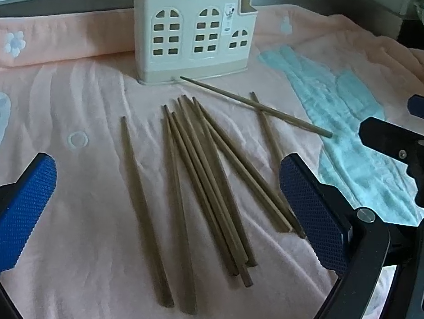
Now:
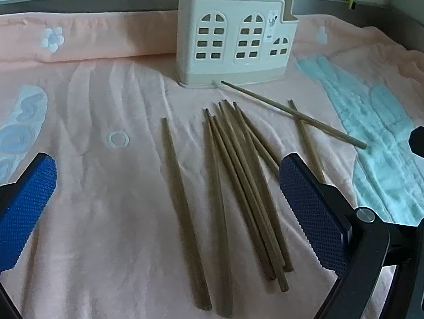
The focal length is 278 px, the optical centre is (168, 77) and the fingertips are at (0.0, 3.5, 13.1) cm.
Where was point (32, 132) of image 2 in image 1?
out of view
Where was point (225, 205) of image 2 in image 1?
[185, 202]
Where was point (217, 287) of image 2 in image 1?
[179, 284]
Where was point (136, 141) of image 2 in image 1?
[95, 141]
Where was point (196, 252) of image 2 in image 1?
[156, 250]
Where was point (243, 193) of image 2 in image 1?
[203, 189]
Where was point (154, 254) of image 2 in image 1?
[114, 253]
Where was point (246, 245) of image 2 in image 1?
[206, 241]
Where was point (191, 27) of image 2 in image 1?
[146, 24]
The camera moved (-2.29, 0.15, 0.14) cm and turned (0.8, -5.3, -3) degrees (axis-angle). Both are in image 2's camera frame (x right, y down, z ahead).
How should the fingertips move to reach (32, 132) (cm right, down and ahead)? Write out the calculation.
In image 1: out of view, so can't triangulate
Depth by eye: about 31.9 cm
Right of the camera: about -17.3 cm
Down from the camera: about 7.0 cm
From the fingertips = (right, down, depth) - fingertips = (-17.3, 7.0, 31.9) - (0.0, 3.5, 13.1) = (-17.3, 3.5, 18.8) cm
Is that point where the fingertips would close? no
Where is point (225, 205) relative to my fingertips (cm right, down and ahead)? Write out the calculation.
In image 1: (185, 202)
Lens distortion: too large to triangulate
Depth by eye: about 24.5 cm
Right of the camera: about 5.6 cm
Down from the camera: about 12.4 cm
From the fingertips = (right, down, depth) - fingertips = (5.6, 12.4, 24.5) - (0.0, 3.5, 13.1) = (5.6, 8.9, 11.4) cm
Is that point where the fingertips would close? no
